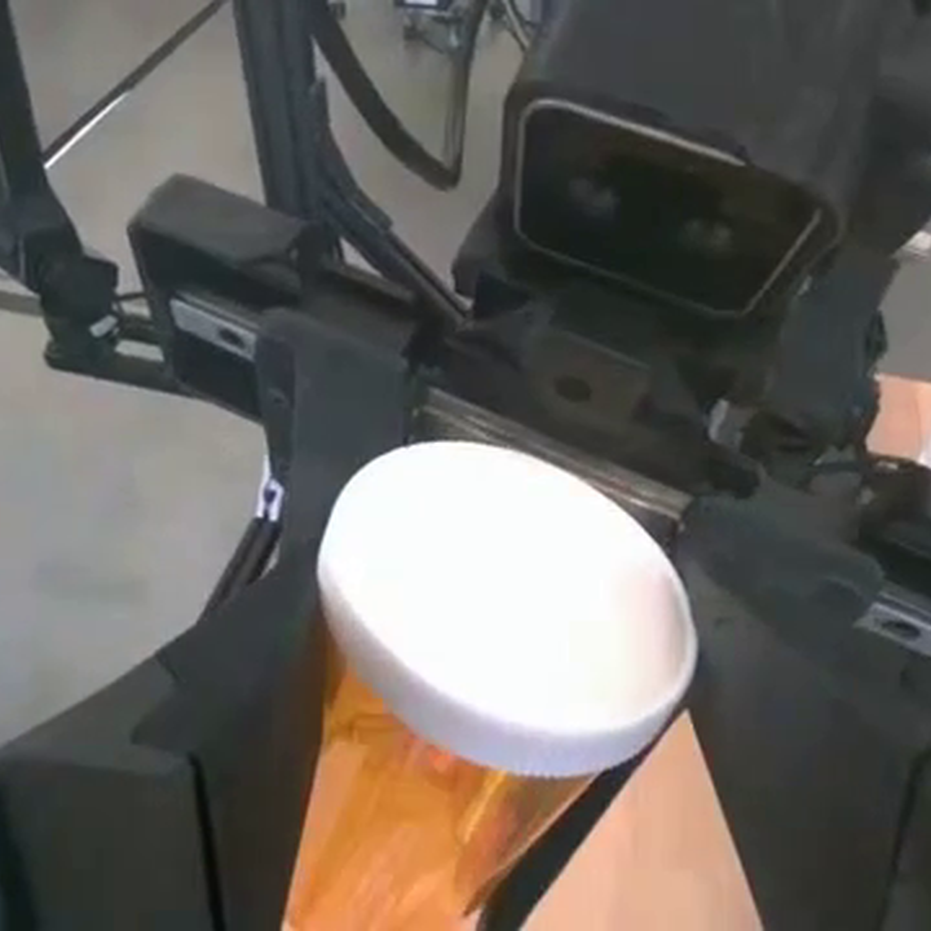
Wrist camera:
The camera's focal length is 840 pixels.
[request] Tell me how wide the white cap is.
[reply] Somewhere near 4.3 cm.
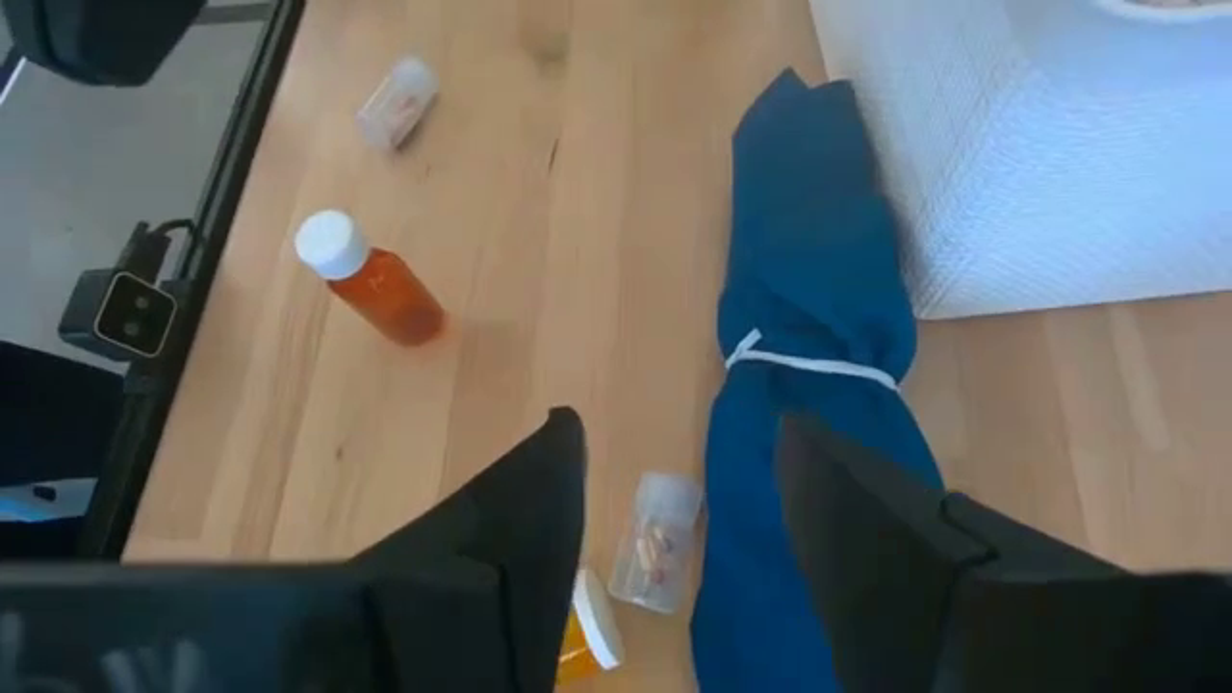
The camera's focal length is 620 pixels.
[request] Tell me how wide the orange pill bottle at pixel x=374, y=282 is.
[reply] Somewhere near 3.5 cm.
